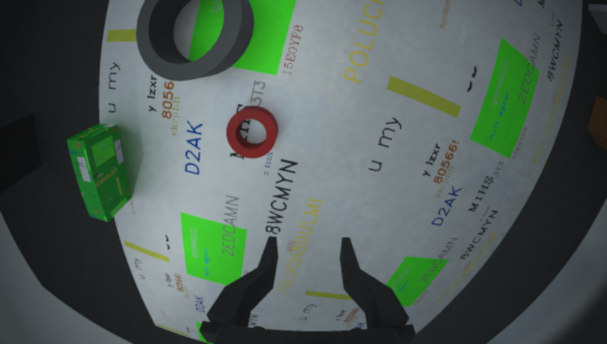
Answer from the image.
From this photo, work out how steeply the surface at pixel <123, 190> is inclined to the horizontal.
90 degrees
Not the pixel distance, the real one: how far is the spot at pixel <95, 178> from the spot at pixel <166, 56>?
0.170 m
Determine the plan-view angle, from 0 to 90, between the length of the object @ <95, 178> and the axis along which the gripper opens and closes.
84 degrees
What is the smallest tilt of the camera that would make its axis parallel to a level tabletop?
64 degrees
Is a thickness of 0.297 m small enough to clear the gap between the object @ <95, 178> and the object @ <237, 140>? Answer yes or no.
No
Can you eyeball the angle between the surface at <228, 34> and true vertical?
90 degrees
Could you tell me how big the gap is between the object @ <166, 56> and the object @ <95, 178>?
0.118 m
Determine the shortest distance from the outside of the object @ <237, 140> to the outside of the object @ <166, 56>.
0.045 m
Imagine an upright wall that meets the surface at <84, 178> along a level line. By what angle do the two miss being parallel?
90 degrees
